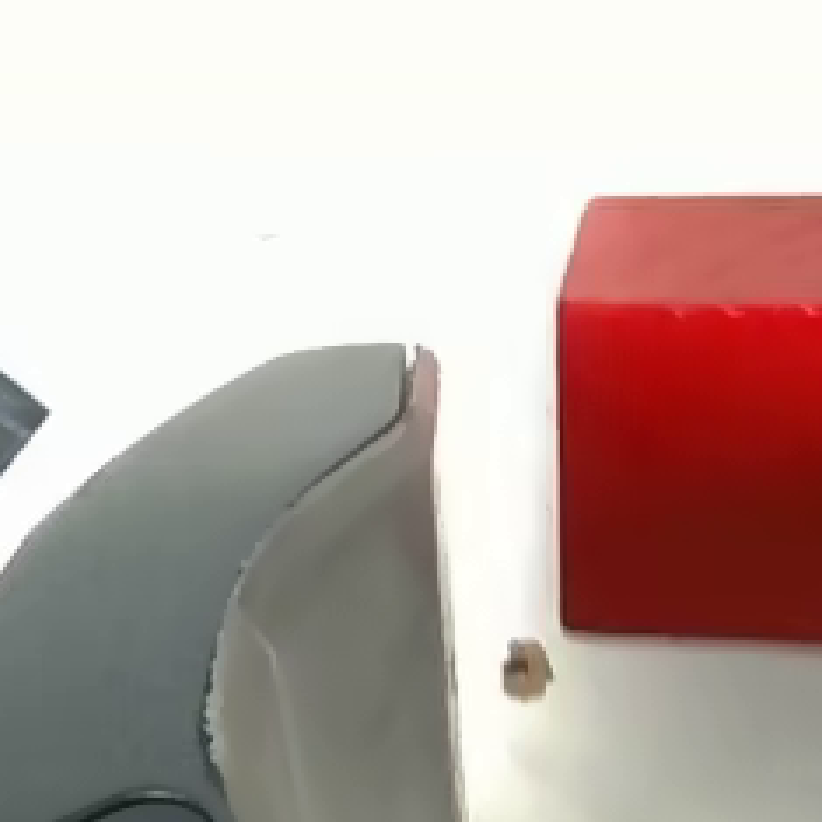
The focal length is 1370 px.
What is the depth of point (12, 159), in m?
0.183
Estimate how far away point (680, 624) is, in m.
0.148
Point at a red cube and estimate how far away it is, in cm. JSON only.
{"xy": [757, 348], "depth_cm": 13.3}
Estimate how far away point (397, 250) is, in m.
0.179
